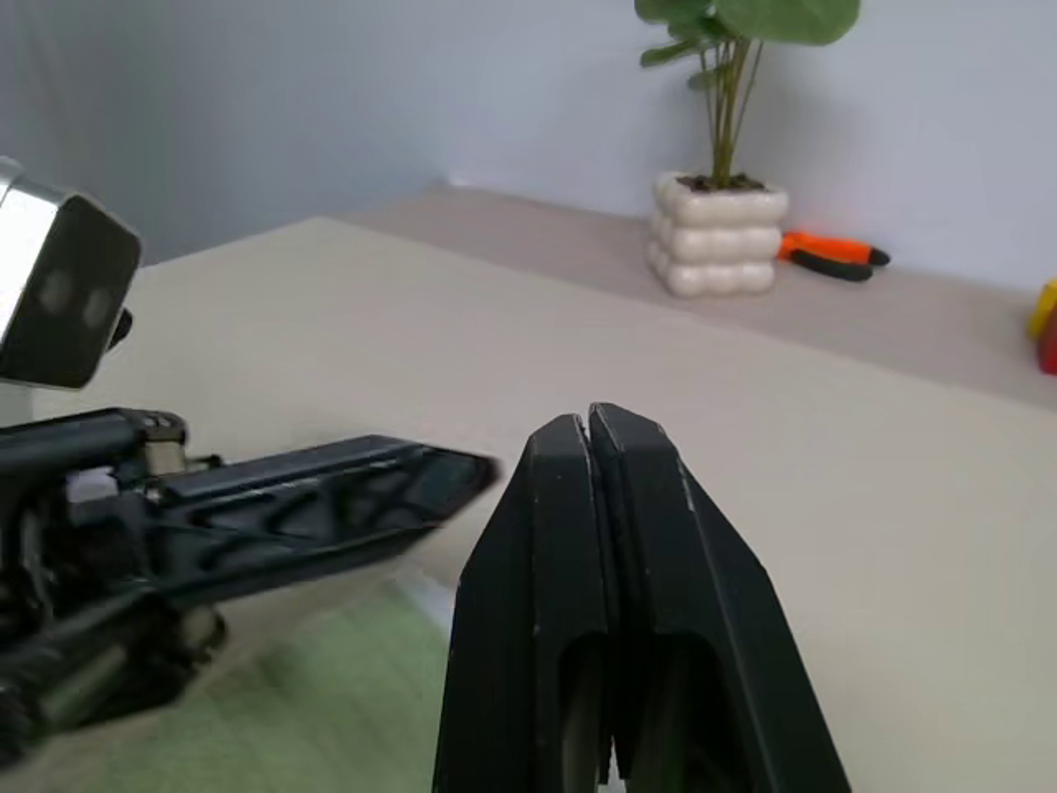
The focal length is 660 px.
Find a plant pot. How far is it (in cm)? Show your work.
Location: (714, 240)
Opposite edges: (651, 230), (778, 250)
Apparent size = √((778 − 651)² + (250 − 230)²) = 129 px
Actual size ≈ 9.9 cm
Distance from the camera = focal length × actual size / apparent size = 660 × 9.9 / 129 = 50.7 cm
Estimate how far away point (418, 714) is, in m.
0.204
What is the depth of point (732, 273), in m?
0.498
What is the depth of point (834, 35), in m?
0.382
